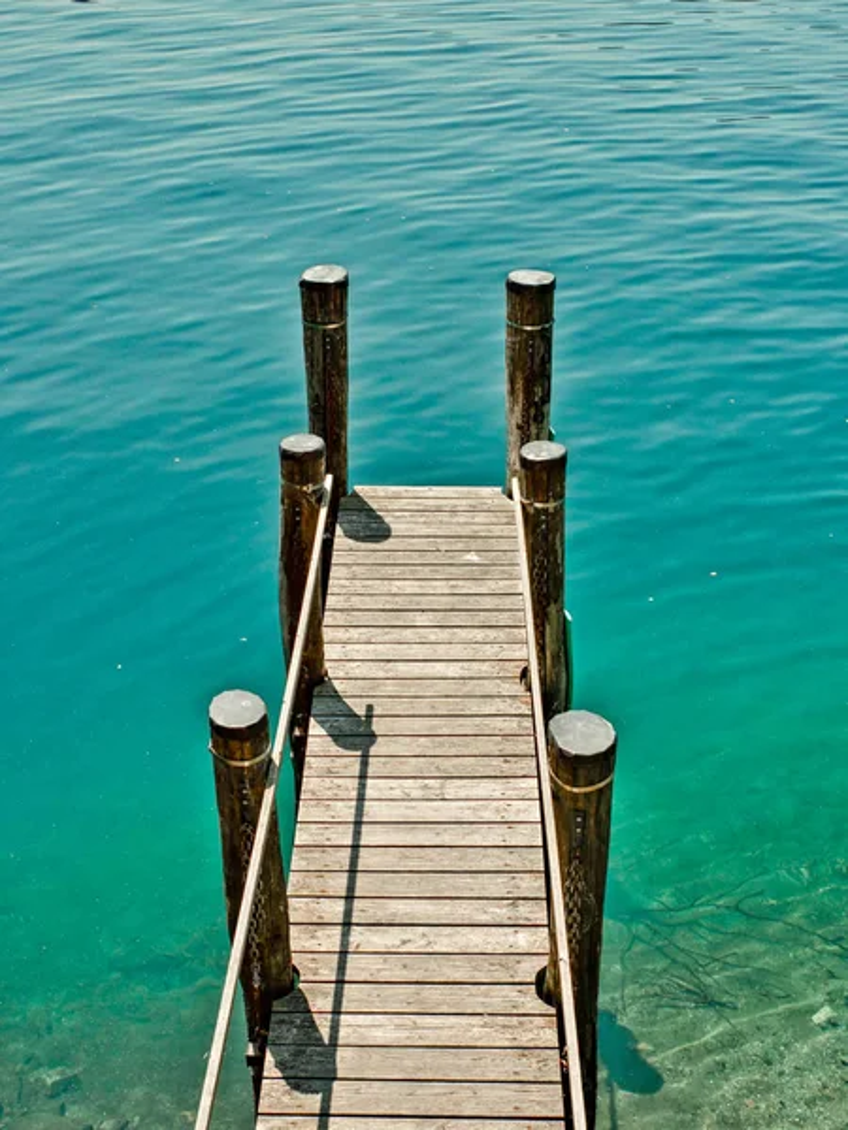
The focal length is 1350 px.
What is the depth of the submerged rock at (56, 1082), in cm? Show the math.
Opposite edges: (34, 1081), (79, 1076)
Real size: about 29.8 cm
Size in the image = sqrt((79 - 34)^2 + (1081 - 1076)^2) = 45 px
Distance from the camera = focal length * real size / size in the image = 1350 * 29.8 / 45 = 894.0 cm
